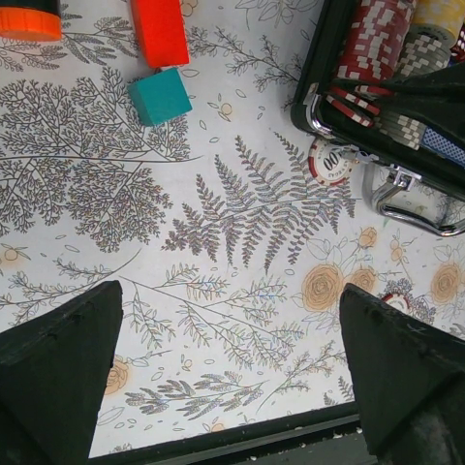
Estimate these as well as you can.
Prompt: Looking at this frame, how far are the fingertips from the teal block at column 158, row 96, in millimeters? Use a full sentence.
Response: The separation between the fingertips and the teal block at column 158, row 96 measures 129 millimeters.

